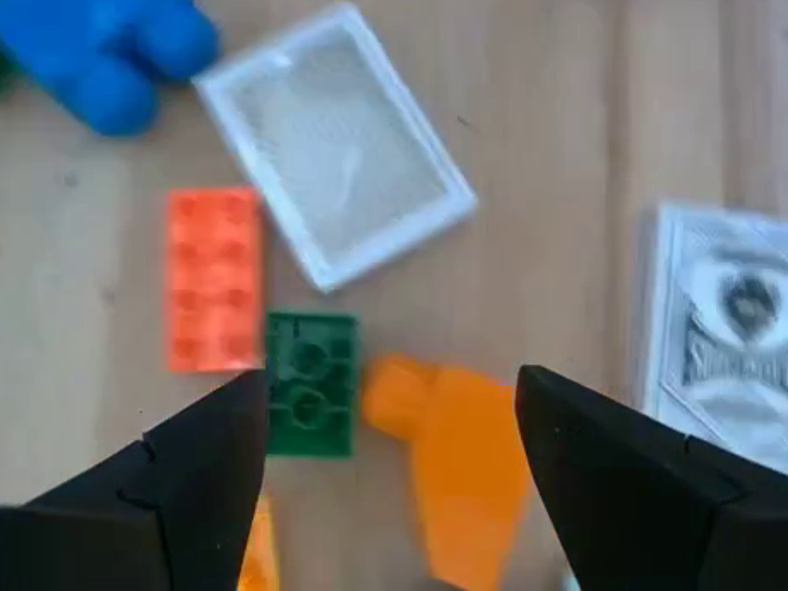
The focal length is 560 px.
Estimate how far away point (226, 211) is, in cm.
19.1
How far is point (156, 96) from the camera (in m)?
0.210
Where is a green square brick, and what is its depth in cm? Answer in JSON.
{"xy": [310, 382], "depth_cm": 18.3}
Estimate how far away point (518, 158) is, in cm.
21.9
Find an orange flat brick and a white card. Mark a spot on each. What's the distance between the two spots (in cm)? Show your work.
Orange flat brick: pixel (213, 278), depth ~ 18.8 cm
White card: pixel (338, 144), depth ~ 19.9 cm
Offset in the image plane ~ 6.4 cm
Depth offset = 19.9 - 18.8 = 1.1 cm
Total distance = sqrt(offset in the image plane**2 + depth offset**2) = sqrt(6.4**2 + 1.1**2) = 6.5 cm
